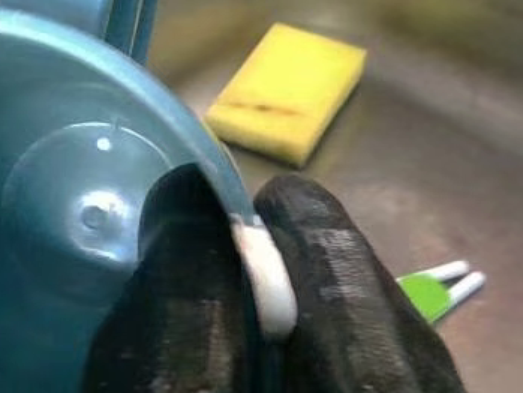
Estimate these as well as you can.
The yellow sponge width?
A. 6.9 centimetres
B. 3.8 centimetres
A.
